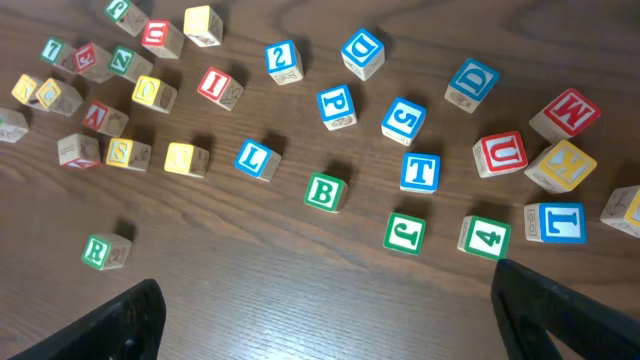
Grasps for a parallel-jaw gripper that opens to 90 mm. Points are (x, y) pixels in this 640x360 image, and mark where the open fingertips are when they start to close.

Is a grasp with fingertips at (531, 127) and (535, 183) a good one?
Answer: No

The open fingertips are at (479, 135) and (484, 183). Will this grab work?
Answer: Yes

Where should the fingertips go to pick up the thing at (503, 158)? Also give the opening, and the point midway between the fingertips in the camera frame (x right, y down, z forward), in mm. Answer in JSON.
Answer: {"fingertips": [[486, 118], [505, 198]], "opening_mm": 73, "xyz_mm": [158, -18, 283]}

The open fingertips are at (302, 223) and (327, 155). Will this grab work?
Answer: Yes

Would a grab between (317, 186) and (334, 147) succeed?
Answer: No

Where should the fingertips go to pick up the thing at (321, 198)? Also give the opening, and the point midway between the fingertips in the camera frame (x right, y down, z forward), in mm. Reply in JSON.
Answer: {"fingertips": [[303, 185], [355, 202]], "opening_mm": 53, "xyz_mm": [12, 15, 313]}

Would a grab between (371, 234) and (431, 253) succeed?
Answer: Yes

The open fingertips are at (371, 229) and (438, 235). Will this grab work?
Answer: Yes

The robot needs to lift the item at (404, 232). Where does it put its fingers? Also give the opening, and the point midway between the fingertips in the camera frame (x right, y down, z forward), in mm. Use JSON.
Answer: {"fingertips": [[375, 226], [433, 239]], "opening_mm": 52, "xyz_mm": [78, 49, 293]}

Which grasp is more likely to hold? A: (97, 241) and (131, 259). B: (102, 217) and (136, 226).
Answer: A

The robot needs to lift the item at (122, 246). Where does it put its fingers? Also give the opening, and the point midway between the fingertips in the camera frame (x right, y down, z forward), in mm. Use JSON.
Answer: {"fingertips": [[109, 277], [123, 224]], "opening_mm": 60, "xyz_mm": [-224, 81, 360]}

